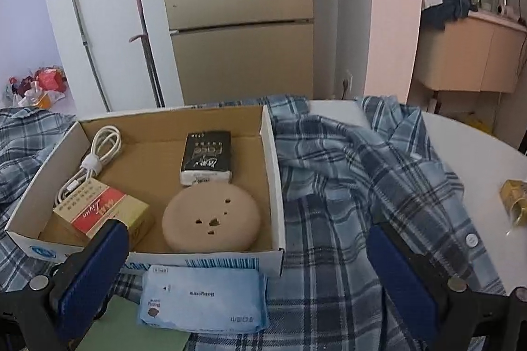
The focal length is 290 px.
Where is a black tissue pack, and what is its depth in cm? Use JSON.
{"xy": [205, 155], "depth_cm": 27.5}
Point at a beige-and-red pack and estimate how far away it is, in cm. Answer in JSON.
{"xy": [102, 208], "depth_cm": 22.2}
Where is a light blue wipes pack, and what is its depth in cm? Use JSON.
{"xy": [201, 298], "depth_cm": 14.9}
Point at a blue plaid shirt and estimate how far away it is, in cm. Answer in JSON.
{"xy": [338, 247], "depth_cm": 20.6}
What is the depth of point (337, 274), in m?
0.19
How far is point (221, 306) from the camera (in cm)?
14.8
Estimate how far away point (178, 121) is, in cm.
32.0
